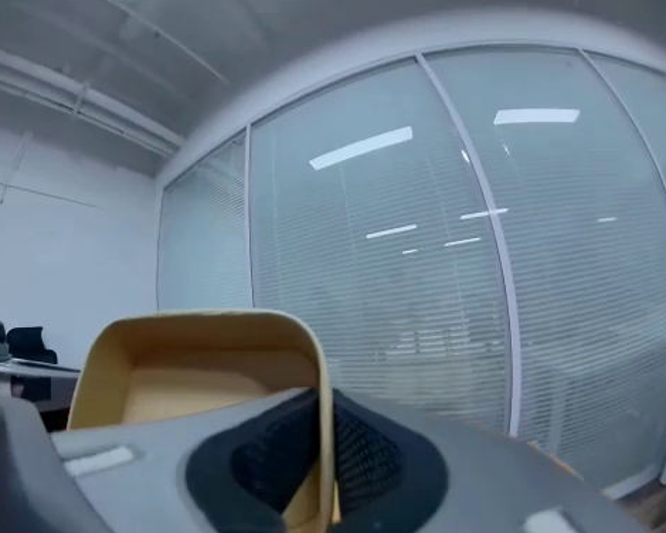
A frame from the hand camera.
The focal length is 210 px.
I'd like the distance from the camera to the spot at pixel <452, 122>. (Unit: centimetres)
Estimated at 78 centimetres.
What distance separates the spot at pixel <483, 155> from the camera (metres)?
About 0.72 metres from the camera.
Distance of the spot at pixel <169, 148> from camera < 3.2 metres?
yes
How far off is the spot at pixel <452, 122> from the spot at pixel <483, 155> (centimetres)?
I'd say 21 centimetres.
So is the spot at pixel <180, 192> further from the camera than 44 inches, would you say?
yes
